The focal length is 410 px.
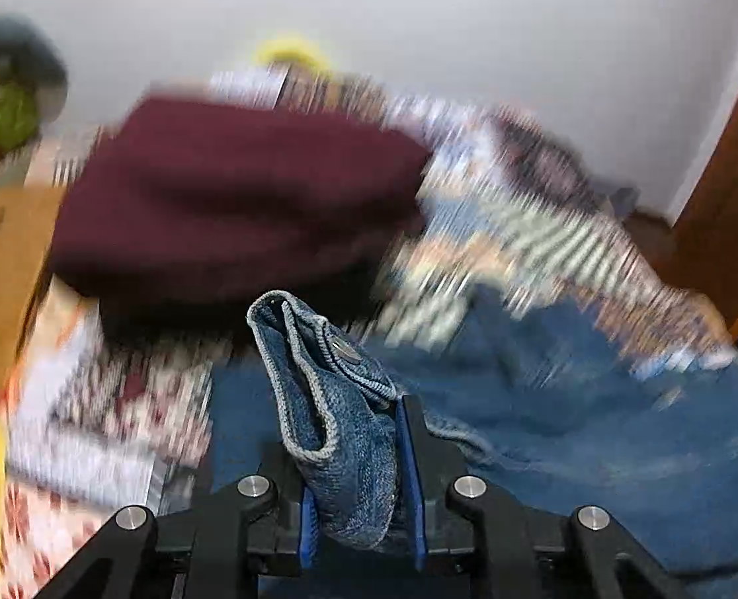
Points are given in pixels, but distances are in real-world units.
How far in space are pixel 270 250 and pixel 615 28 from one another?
176.5 cm

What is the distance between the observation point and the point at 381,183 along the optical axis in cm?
24.8

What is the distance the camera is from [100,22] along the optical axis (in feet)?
3.028

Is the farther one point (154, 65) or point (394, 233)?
point (154, 65)

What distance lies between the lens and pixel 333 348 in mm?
107

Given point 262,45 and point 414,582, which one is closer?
point 414,582

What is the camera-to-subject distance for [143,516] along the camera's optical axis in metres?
0.061

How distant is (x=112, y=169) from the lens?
20.6 cm

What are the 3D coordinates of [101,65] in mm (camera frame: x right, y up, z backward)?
(-955, 850, -1044)

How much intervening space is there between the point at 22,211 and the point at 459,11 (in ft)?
4.582

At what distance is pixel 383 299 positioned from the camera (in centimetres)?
35.8

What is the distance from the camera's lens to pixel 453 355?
1.026 feet

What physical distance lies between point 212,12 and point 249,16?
0.424 ft

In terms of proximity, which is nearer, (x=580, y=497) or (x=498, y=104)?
(x=580, y=497)

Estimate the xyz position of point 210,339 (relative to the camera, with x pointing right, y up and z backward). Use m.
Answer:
(-0.123, -0.031, -0.300)

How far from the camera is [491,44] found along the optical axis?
1227 mm

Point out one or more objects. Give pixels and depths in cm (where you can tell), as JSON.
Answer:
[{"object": "dark maroon folded garment", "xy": [236, 198], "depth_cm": 22.3}, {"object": "denim jacket", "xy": [334, 410]}]

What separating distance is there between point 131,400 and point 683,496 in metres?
0.419
